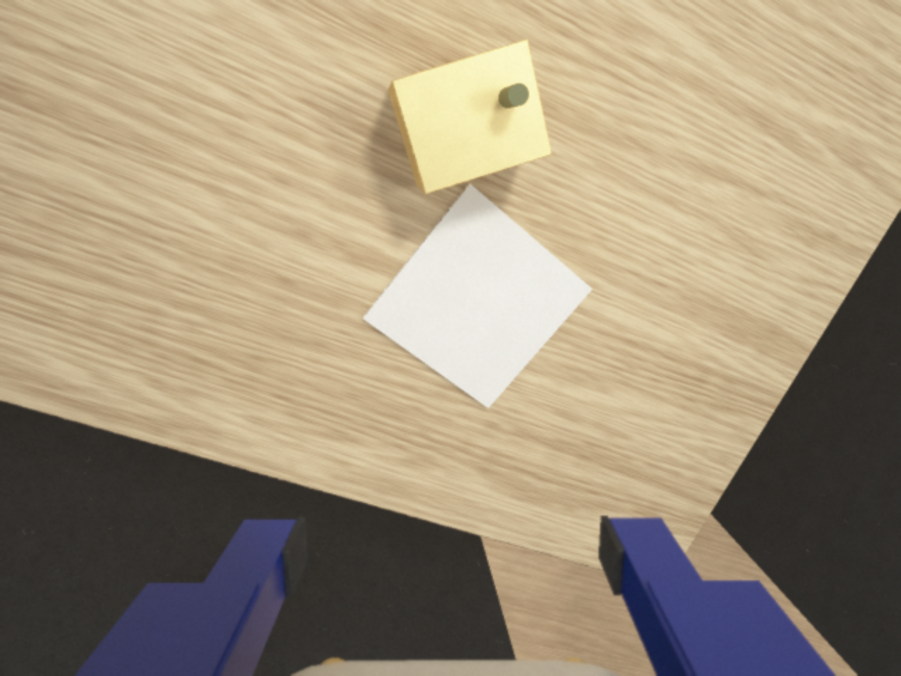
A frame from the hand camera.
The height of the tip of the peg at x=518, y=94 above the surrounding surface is 2.2 cm.
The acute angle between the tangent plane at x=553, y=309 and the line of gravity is 90°.
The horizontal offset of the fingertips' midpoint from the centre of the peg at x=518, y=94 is 12.8 cm.
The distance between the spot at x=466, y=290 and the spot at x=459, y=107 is 12.3 cm.
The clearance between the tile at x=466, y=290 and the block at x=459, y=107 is 0.8 cm.
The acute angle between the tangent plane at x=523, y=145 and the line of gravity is 90°.
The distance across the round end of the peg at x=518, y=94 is 1.0 cm.
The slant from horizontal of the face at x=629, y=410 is 0°.
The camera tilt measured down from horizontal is 69°.
